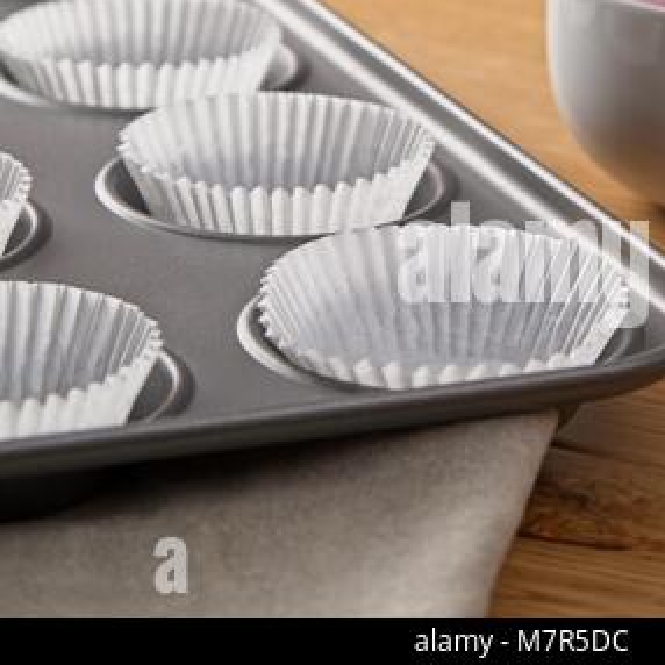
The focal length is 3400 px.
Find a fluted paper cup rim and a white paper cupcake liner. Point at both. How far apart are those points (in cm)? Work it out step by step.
Fluted paper cup rim: pixel (335, 359), depth ≈ 66.9 cm
White paper cupcake liner: pixel (440, 322), depth ≈ 72.0 cm
Offset across the image ≈ 2.1 cm
Depth offset = 72.0 − 66.9 = 5.1 cm
Distance = √(offset across the image² + depth offset²) = √(2.1² + 5.1²) = 5.5 cm
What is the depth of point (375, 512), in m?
0.637
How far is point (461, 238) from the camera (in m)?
0.720
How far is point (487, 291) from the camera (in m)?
0.721
